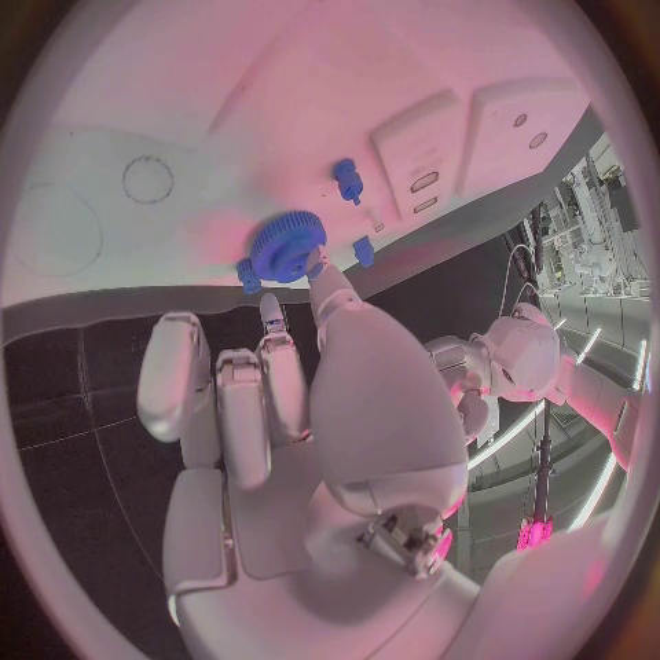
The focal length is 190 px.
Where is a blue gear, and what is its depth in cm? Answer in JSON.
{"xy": [281, 250], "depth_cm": 12.4}
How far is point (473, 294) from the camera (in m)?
0.569
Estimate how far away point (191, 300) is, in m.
0.171
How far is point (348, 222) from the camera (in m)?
0.158
